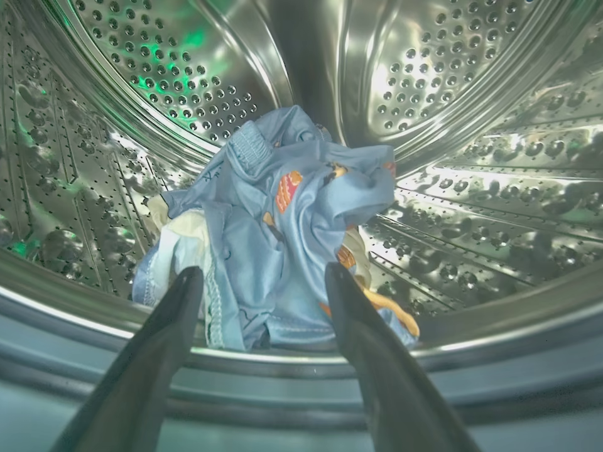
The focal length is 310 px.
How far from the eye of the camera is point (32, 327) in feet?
0.416

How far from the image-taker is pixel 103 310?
14.5 cm

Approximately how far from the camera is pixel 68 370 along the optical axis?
0.126 m

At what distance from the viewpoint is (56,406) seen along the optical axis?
0.114 meters

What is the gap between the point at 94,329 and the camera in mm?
140

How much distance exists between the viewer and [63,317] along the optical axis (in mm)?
136
